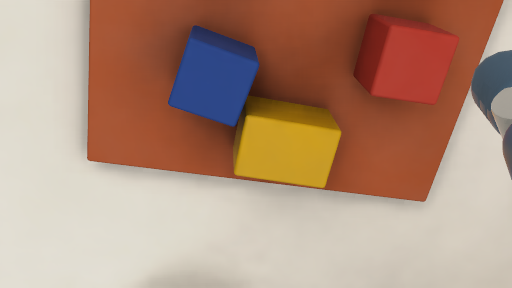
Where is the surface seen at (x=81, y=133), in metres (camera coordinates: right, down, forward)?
(-0.108, -0.006, 0.272)

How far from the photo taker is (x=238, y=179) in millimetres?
292

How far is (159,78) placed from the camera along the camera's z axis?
248mm

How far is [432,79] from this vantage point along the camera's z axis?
22.0 centimetres

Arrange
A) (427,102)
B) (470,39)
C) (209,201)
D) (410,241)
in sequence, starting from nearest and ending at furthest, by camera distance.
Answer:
(427,102), (470,39), (209,201), (410,241)

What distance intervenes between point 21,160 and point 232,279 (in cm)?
16.6

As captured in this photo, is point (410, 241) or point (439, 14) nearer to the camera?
point (439, 14)

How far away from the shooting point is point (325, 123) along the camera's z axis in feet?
0.776

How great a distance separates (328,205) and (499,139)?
0.120 meters

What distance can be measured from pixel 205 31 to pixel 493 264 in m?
0.278

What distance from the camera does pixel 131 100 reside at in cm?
25.2

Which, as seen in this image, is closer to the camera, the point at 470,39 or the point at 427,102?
the point at 427,102

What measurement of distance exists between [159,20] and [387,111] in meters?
0.141

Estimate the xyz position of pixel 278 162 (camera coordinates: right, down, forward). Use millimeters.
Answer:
(12, 10, 237)

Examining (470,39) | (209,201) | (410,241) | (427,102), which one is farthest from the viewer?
(410,241)

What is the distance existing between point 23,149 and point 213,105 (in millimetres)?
137

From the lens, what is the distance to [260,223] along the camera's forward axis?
30.8 cm

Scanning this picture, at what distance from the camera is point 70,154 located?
277 millimetres

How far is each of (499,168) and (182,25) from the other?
0.753ft

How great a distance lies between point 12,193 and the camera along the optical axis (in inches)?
11.28

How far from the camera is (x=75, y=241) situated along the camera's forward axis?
1.002 ft

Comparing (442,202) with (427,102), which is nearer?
(427,102)

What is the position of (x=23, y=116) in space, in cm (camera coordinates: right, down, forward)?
(-14.0, -1.7, 26.5)
